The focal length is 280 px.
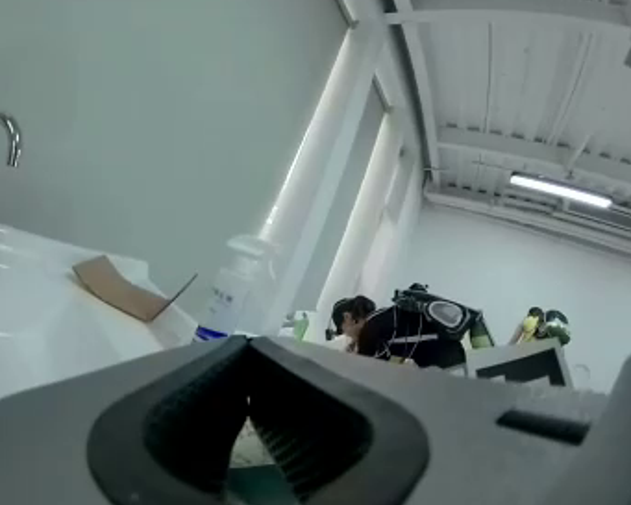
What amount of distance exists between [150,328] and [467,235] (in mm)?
3846

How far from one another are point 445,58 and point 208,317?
2437 millimetres

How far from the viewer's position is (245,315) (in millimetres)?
438

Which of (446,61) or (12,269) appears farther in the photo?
(446,61)

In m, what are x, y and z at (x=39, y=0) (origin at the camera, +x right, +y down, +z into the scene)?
(-0.623, -0.581, 0.267)

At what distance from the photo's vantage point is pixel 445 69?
194.3cm

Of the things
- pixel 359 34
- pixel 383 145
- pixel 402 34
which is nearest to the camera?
pixel 359 34

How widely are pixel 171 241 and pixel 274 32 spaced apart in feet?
3.267

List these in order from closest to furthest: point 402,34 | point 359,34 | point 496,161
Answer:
point 359,34 < point 402,34 < point 496,161

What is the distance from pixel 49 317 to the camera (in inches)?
12.95

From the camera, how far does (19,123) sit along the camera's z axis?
368mm

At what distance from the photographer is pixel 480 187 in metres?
3.526

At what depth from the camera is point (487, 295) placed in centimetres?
339.8

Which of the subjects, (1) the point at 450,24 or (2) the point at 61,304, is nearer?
(2) the point at 61,304

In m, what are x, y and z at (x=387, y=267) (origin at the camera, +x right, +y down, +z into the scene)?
(0.780, 0.167, 3.088)

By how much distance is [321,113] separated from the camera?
141.9 cm

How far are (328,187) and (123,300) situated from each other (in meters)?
1.164

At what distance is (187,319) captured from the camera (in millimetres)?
558

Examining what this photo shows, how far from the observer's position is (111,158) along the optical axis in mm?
619

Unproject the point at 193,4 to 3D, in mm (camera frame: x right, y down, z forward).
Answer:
(-359, -802, 613)

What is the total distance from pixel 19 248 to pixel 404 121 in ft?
8.808

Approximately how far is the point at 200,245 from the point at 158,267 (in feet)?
0.663
